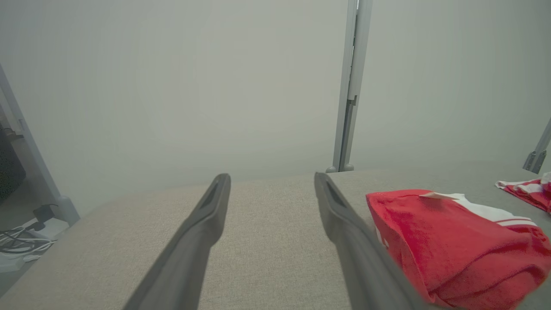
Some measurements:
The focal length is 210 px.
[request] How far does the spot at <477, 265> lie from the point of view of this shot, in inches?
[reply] 7.3 in
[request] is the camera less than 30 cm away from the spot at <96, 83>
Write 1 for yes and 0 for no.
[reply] 0
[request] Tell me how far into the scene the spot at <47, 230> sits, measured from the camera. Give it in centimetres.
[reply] 86.0 cm
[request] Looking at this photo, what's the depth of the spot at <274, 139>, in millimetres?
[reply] 732 mm
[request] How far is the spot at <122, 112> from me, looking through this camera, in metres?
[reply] 0.606 m
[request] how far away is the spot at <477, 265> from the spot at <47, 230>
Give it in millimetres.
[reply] 1375 mm
